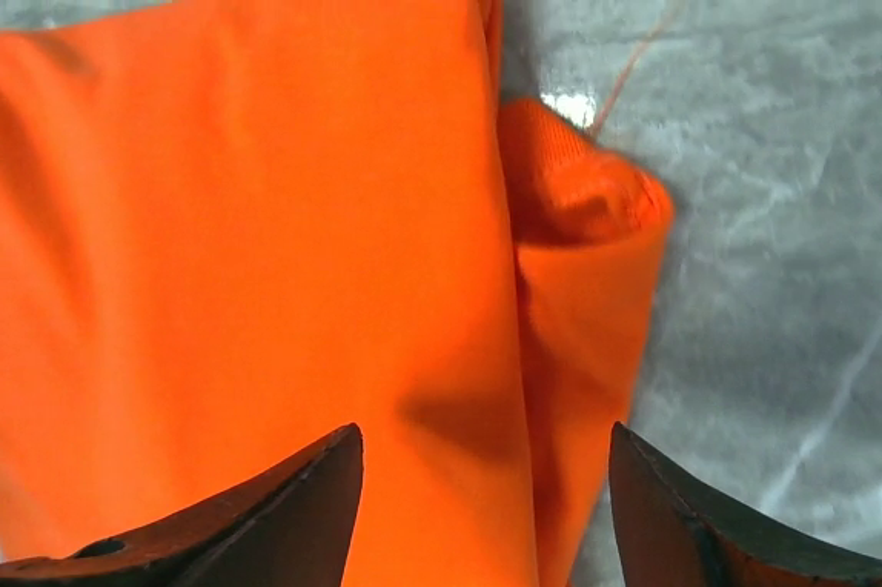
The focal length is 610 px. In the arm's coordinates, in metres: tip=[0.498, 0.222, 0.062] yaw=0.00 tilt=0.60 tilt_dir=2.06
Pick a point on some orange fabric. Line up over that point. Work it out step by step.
Orange fabric: at (265, 249)
Where the gripper would land: (495, 424)
Gap right in the picture ≈ -0.070 m
Gap up in the picture ≈ 0.041 m
Picture right, in the arm's axes = (cos(yaw), sin(yaw)) = (cos(0.00), sin(0.00)) = (1.000, 0.000)
Picture up, in the arm's axes = (-sin(yaw), cos(yaw)) = (0.000, 1.000)
Move = gap right × picture right + gap up × picture up = -0.070 × (1.000, 0.000) + 0.041 × (0.000, 1.000) = (-0.070, 0.041) m
Goal = tip + move = (0.498, 0.222) + (-0.070, 0.041) = (0.428, 0.263) m
Distance to move = √((-0.070)² + 0.041²) = 0.081 m
Lined up to begin with (within 0.02 m)? 0.081 ≥ 0.02, so no
